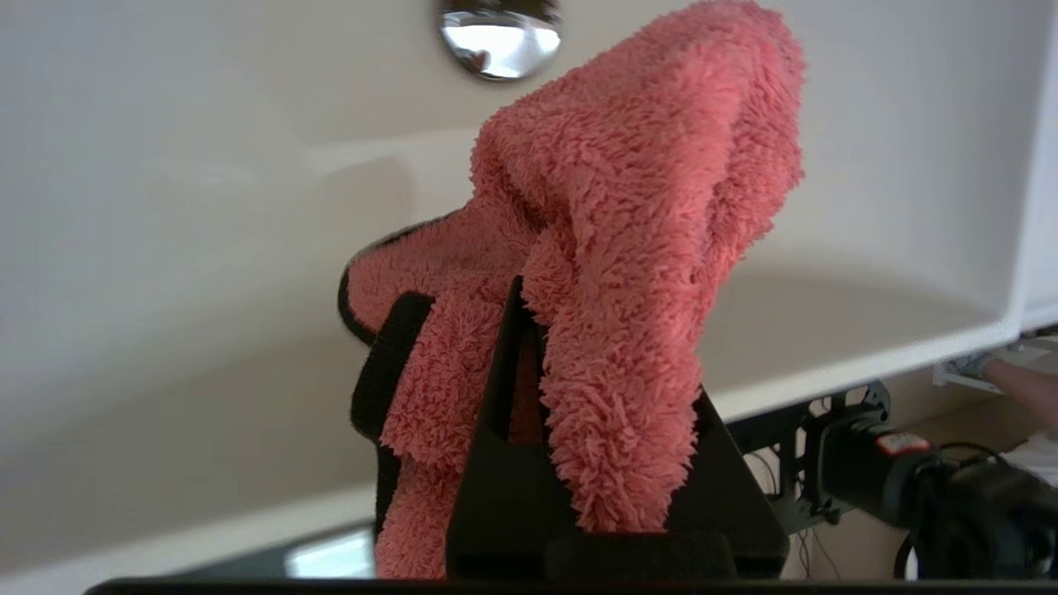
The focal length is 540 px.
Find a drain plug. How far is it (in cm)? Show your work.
Location: (498, 37)
Edge pixels: (441, 41), (560, 41)
Size in pixels = 560 - 441 = 119 px
Real size ≈ 7.3 cm
Depth = focal length * real size / size in pixels = 540 * 7.3 / 119 = 33.1 cm
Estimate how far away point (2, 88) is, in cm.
22.8
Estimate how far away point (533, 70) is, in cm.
32.1
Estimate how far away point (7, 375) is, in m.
0.231
